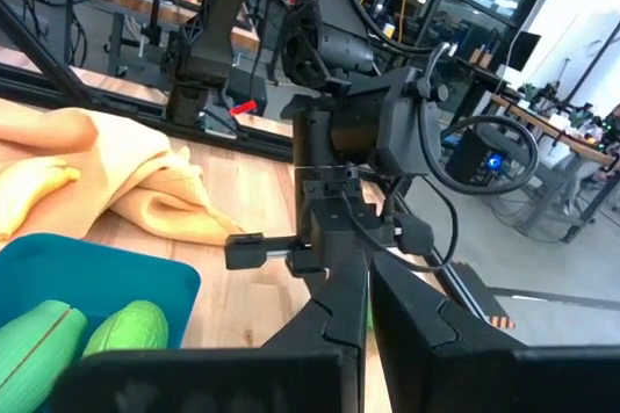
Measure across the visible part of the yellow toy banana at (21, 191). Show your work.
Physical size ≈ 3.8 cm
Edge pixels: (4, 172), (33, 205)
Size in the image = √((33 − 4)² + (205 − 172)²) = 44 px
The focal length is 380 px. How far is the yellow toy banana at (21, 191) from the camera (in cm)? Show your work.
Distance from the camera = focal length × physical size ÷ size in the image = 380 × 3.8 ÷ 44 = 32.8 cm
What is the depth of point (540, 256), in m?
2.93
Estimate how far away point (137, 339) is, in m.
0.23
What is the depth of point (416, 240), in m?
0.34
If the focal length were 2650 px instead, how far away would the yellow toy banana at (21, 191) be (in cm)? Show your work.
Distance from the camera = focal length × physical size ÷ size in the image = 2650 × 3.8 ÷ 44 = 228.9 cm
